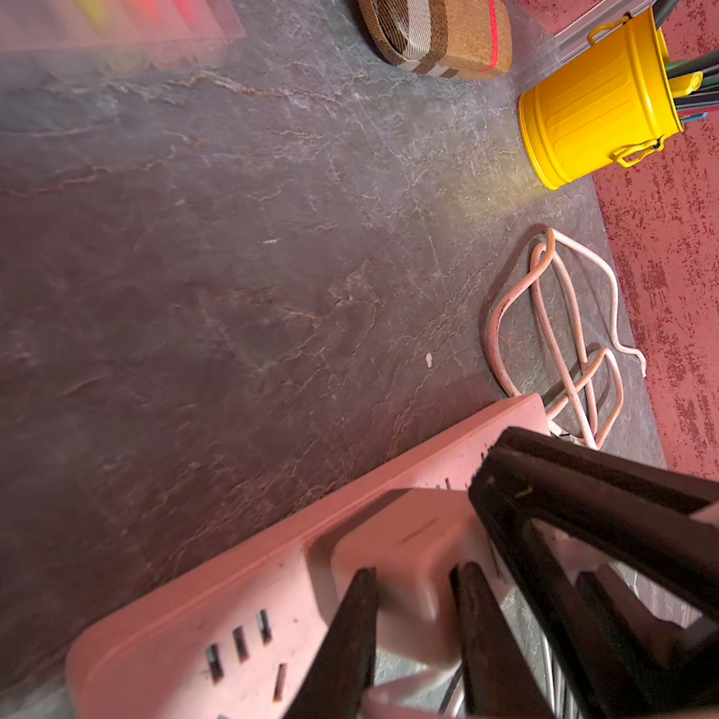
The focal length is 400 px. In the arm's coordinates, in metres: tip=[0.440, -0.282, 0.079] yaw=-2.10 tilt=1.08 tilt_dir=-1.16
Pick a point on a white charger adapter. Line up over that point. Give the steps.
White charger adapter: at (408, 546)
Spot straight below the gripper: (418, 585)
Gap right in the picture ≈ -0.002 m
Gap up in the picture ≈ 0.007 m
Picture right, in the arm's axes = (cos(yaw), sin(yaw)) = (cos(-2.10), sin(-2.10)) = (-0.505, -0.863)
Picture up, in the arm's axes = (-sin(yaw), cos(yaw)) = (0.863, -0.505)
Move = gap right × picture right + gap up × picture up = -0.002 × (-0.505, -0.863) + 0.007 × (0.863, -0.505) = (0.007, -0.002) m
Target = tip + move = (0.440, -0.282) + (0.007, -0.002) = (0.447, -0.284) m
Length of the move = √(0.007² + (-0.002)²) = 0.007 m
Lined up before moving (within 0.02 m)? 0.007 < 0.02, so yes
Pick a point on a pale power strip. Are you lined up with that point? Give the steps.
Pale power strip: at (196, 621)
Spot straight below the gripper: (418, 585)
Gap right in the picture ≈ -0.034 m
Gap up in the picture ≈ -0.008 m
Picture right, in the arm's axes = (cos(yaw), sin(yaw)) = (cos(-2.10), sin(-2.10)) = (-0.505, -0.863)
Picture up, in the arm's axes = (-sin(yaw), cos(yaw)) = (0.863, -0.505)
Move = gap right × picture right + gap up × picture up = -0.034 × (-0.505, -0.863) + (-0.008) × (0.863, -0.505) = (0.010, 0.033) m
Target = tip + move = (0.440, -0.282) + (0.010, 0.033) = (0.450, -0.249) m
Length of the move = √(0.010² + 0.033²) = 0.034 m
Lined up (within 0.02 m)? 0.034 ≥ 0.02, so no
